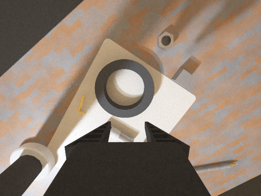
From the camera, how far is the hex key seen at (80,105) (meters)? 0.273 meters.
The nut seen at (169,38) and the battery seen at (119,135): which is further from the camera? The battery.
Say whether the point at (54,47) is located less than 0.33 meters from the camera that shot this. Yes or no? Yes.
What is the depth value of the pen seen at (214,167) (meters)? 0.308 meters.
How much distance separates the camera from the point at (230,42) (meters)? 0.244 meters.
Estimate how far from the lens the block seen at (182,77) is. [meters] 0.238 meters.
